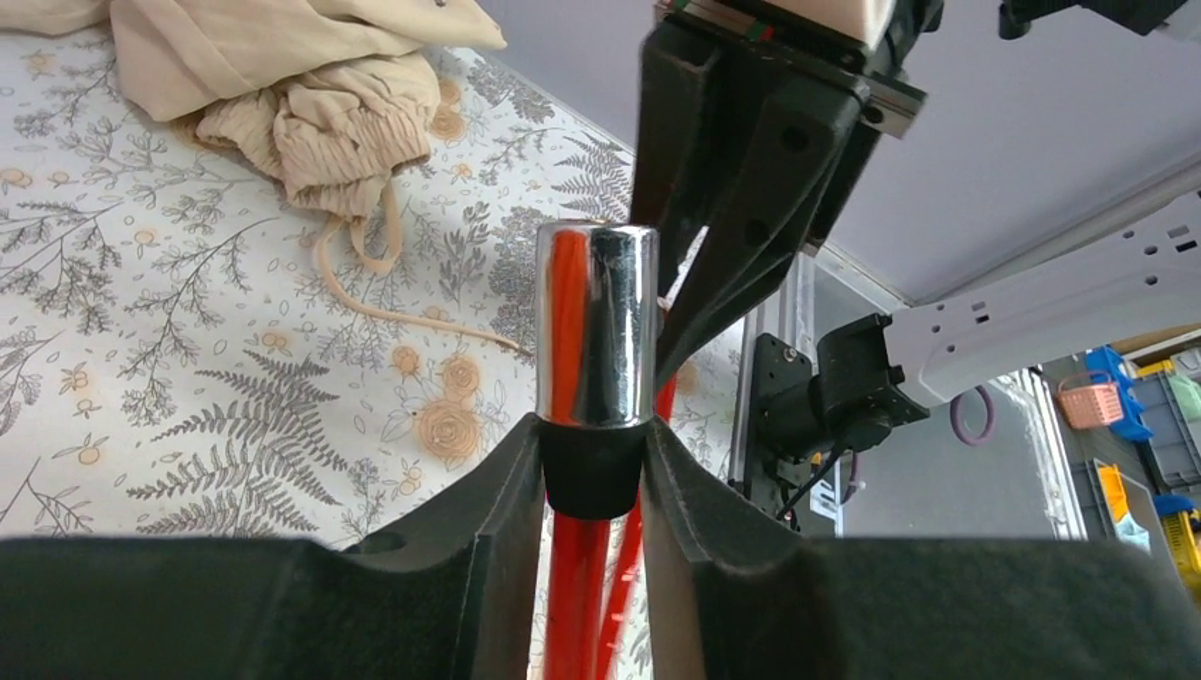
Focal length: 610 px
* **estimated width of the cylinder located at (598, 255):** 24 mm
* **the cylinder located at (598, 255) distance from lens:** 108 mm
